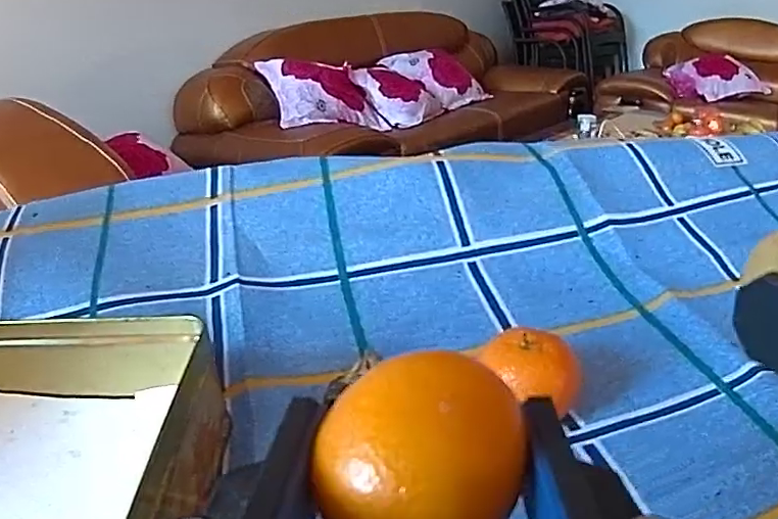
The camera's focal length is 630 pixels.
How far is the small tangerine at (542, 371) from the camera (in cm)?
26.7
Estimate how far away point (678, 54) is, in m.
3.42
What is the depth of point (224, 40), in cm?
268.8
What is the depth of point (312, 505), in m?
0.10
